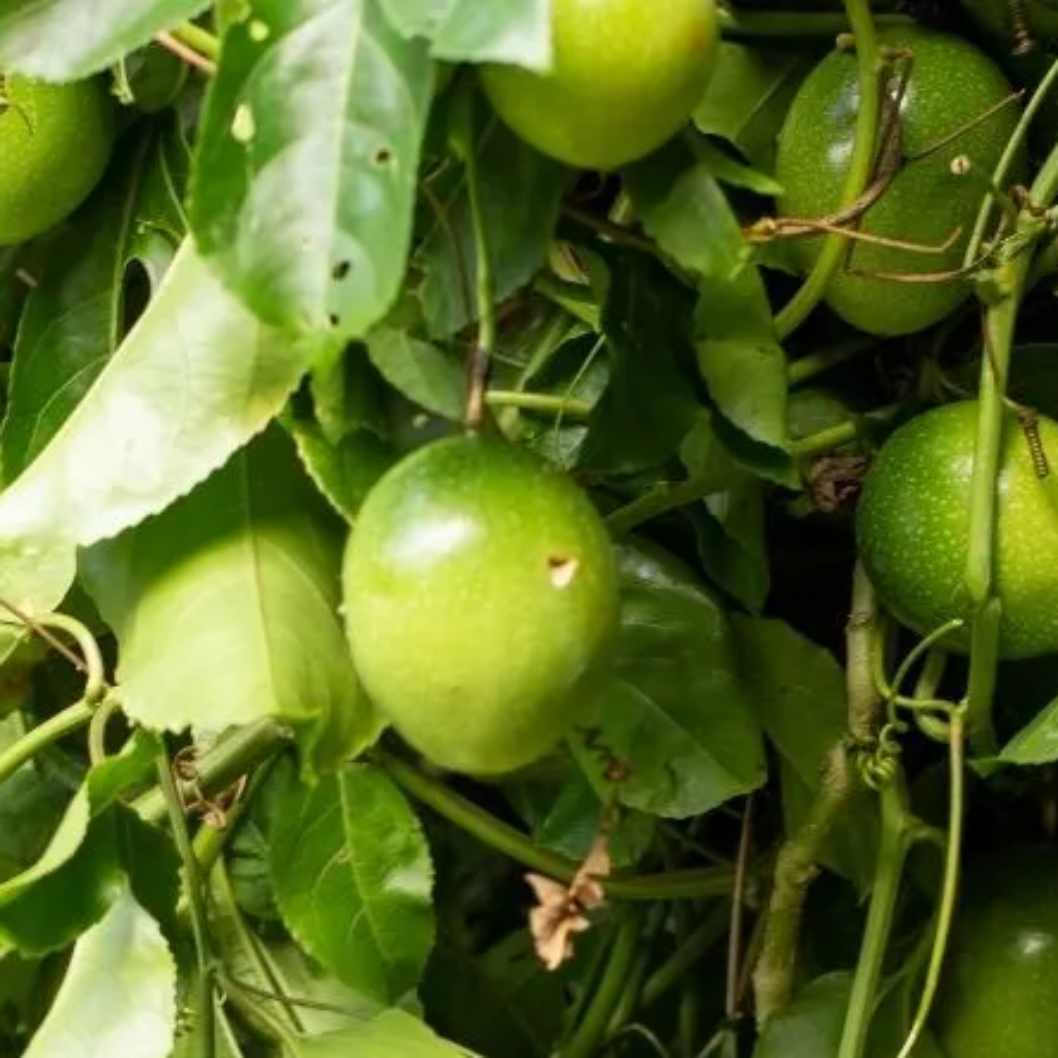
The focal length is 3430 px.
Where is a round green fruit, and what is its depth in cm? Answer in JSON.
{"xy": [480, 601], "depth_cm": 60.3}
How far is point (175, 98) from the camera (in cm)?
74.6
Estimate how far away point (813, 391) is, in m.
0.775
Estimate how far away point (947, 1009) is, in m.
0.798
